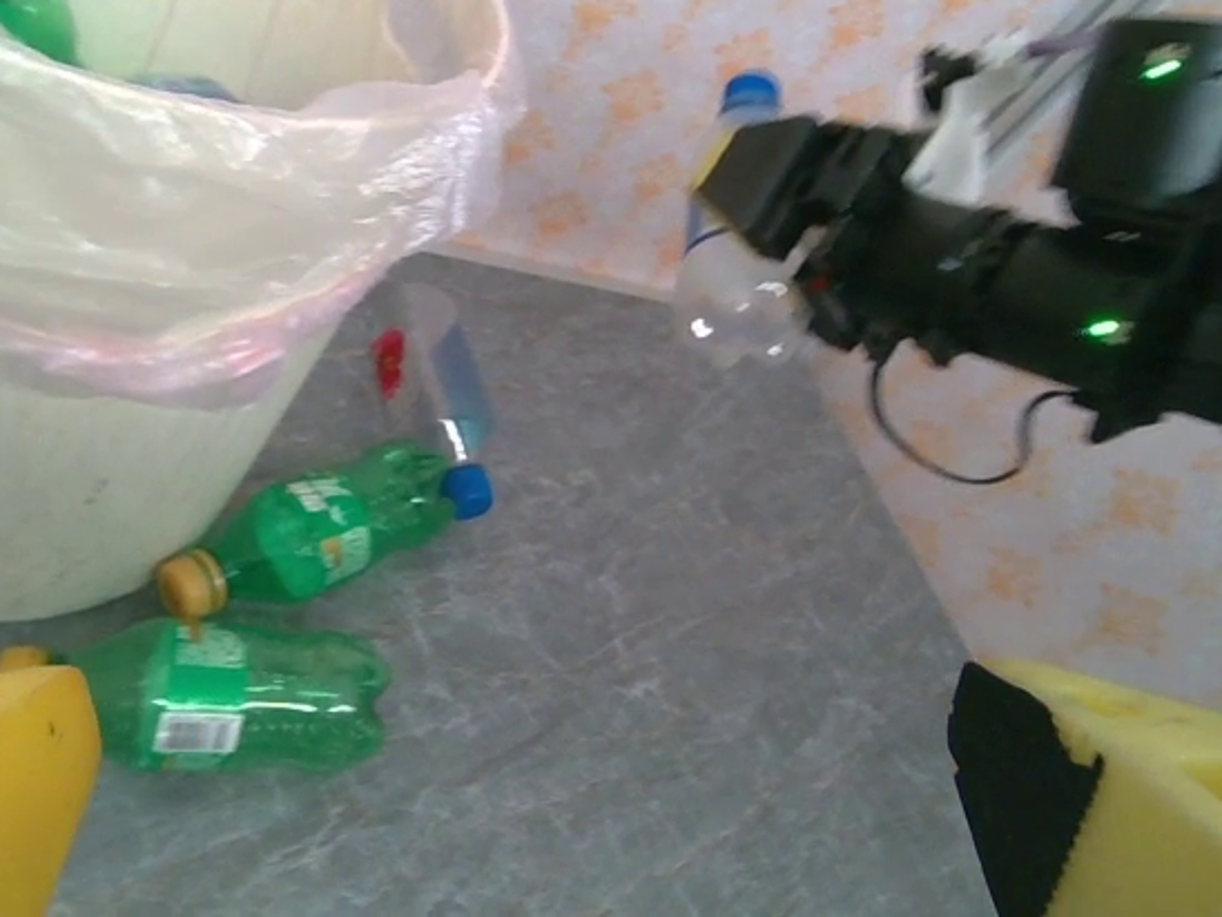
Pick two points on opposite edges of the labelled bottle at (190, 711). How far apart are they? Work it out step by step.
Actual span ≈ 5.8 cm
Edge pixels: (187, 771), (195, 624)
Span in the image = √((195 - 187)² + (771 - 624)²) = 147 px
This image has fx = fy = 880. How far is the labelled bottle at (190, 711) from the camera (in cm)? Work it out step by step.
Distance = focal length · actual span / span in the image = 880 · 5.8 / 147 = 34.7 cm
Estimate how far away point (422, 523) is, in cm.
47.8
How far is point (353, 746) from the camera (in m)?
0.39
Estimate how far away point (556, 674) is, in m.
0.51
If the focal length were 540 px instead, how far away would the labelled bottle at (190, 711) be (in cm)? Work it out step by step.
Distance = focal length · actual span / span in the image = 540 · 5.8 / 147 = 21.3 cm
